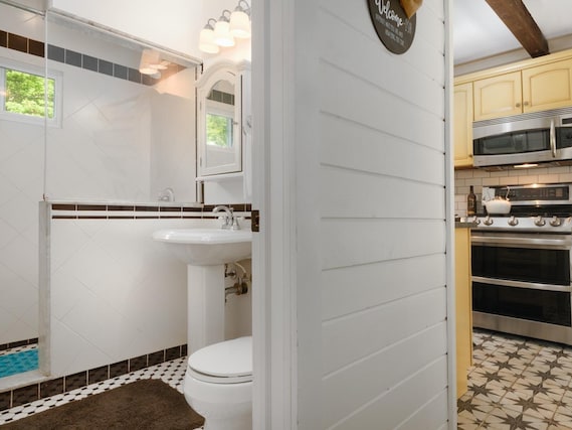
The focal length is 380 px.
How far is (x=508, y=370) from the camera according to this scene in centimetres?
236

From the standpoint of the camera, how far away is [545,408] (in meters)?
1.88

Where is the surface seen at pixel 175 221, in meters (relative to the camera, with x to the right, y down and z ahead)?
(-0.77, 0.04, 2.67)

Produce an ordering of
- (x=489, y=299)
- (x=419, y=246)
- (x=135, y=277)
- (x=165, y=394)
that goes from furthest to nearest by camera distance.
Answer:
(x=489, y=299) → (x=135, y=277) → (x=165, y=394) → (x=419, y=246)

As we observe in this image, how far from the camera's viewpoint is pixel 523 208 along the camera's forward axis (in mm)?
3396

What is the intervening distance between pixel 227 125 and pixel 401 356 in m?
1.78

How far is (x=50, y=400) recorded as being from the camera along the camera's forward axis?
2079mm

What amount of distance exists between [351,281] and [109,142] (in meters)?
2.16

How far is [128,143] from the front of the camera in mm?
2660

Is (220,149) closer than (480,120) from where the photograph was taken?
Yes

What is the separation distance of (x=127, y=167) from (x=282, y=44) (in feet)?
6.71

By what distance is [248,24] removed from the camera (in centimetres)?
245

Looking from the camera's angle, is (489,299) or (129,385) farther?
(489,299)

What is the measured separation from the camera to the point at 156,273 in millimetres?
2577

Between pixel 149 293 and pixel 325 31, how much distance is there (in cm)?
210

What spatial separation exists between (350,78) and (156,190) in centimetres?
198

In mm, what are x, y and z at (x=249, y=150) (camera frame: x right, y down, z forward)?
(-215, -386, 2293)

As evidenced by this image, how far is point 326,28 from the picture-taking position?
0.98 m

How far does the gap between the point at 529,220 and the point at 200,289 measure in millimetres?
2532

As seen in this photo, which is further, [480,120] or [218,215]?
[480,120]

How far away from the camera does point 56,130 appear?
2.39 meters

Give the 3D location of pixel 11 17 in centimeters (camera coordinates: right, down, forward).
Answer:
(-187, -134, 266)

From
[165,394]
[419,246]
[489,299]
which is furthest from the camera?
[489,299]
